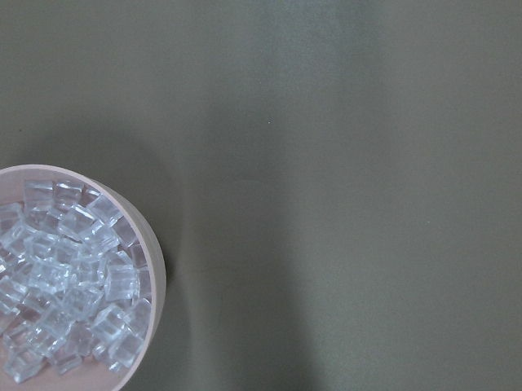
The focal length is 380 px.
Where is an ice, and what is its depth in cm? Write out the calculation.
Position in the image: (24, 362)
Opposite edges: (10, 351), (34, 375)
Size in the image = √((34 − 10)² + (375 − 351)²) = 34 px
True size ≈ 3.1 cm
Distance = focal length × true size ÷ size in the image = 380 × 3.1 ÷ 34 = 34.6 cm
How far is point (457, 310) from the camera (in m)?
0.348
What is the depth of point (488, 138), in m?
0.341
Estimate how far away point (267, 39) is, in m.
0.364
